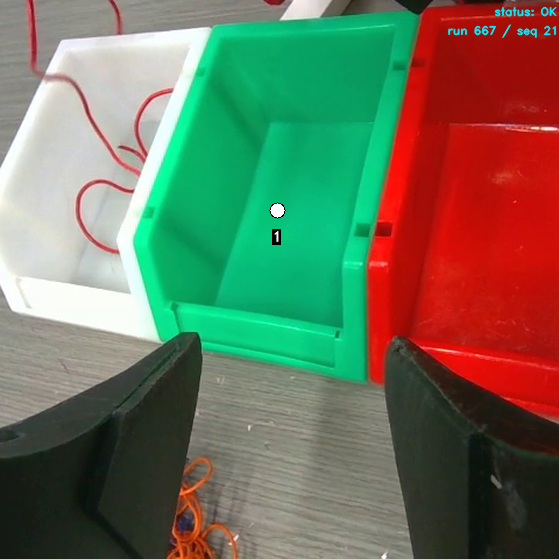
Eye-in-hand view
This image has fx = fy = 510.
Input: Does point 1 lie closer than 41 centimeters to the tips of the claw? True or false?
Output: true
